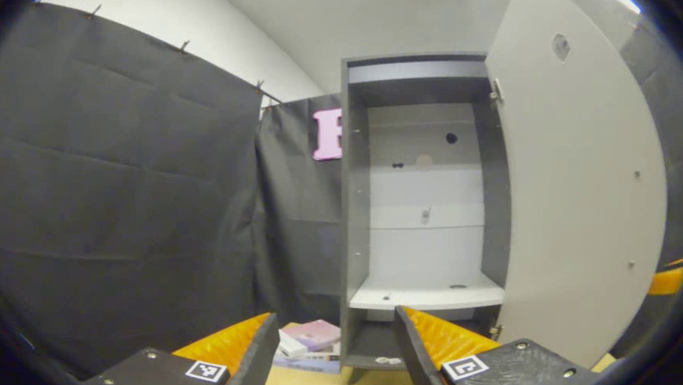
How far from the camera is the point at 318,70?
9.395 ft

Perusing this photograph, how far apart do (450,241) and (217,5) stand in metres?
2.664

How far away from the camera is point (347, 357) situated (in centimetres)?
54.2

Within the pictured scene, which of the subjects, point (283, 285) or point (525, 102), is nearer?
point (525, 102)

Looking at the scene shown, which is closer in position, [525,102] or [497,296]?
[525,102]

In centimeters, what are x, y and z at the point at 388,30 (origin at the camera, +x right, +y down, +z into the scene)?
(51.4, -186.5, 203.0)

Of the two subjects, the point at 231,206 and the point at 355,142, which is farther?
the point at 231,206

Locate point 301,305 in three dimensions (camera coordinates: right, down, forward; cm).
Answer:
(-19.8, 65.4, 114.9)

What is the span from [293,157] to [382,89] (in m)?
0.797

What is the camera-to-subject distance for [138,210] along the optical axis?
2.463 feet

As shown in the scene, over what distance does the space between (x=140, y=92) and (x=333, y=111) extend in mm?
1039

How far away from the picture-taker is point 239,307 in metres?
1.089

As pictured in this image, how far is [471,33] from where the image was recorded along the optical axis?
6.053 feet

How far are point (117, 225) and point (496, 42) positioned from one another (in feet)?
4.429

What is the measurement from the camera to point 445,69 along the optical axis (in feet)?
1.776

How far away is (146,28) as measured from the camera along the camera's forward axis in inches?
34.97

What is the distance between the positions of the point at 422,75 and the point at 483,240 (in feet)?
1.983

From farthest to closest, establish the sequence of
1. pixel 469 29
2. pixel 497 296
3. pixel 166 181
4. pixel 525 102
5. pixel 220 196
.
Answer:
pixel 469 29
pixel 220 196
pixel 166 181
pixel 497 296
pixel 525 102

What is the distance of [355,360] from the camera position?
0.536 meters

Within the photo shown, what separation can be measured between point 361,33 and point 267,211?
224.7cm

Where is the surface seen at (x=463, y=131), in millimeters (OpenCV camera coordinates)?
(431, -235, 783)

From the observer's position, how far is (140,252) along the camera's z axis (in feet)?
2.400

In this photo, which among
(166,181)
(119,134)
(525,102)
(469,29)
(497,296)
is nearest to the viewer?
(525,102)
